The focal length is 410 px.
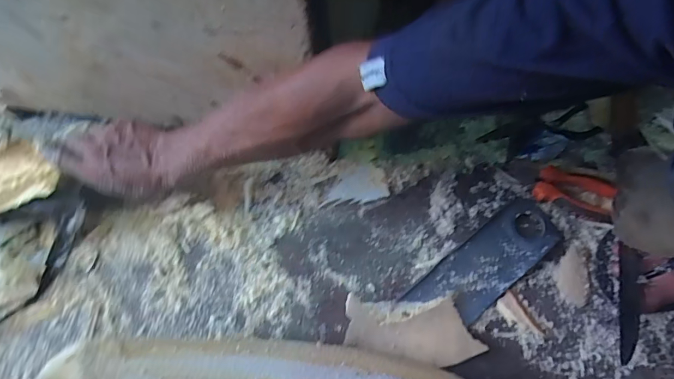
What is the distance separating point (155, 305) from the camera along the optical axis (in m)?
0.490

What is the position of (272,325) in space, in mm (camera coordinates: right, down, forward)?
(-75, 160, 477)

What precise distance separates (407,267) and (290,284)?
145 millimetres

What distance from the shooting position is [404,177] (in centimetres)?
54.7

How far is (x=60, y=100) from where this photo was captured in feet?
1.704

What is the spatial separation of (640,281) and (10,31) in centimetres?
72.6

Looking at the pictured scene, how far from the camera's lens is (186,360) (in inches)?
13.58

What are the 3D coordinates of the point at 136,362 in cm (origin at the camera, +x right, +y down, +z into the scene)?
(-16.2, 14.0, 32.9)

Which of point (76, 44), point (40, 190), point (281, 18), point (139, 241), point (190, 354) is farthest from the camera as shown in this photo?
point (139, 241)

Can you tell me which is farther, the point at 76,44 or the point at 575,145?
the point at 575,145

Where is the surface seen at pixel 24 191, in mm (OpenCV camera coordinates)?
(-351, 2, 456)

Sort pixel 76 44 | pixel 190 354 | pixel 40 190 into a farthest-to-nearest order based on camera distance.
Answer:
pixel 40 190
pixel 76 44
pixel 190 354

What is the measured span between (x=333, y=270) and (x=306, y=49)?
270 millimetres

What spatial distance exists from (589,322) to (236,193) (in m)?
0.458

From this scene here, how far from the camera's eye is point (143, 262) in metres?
0.508

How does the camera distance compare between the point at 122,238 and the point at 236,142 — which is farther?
the point at 122,238

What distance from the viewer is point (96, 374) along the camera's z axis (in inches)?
12.00

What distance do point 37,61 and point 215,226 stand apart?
0.266 m

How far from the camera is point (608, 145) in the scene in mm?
558

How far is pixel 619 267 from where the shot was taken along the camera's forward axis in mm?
479

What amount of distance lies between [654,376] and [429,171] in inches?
13.31

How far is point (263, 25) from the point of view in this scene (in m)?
0.332

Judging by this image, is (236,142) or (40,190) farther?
(40,190)
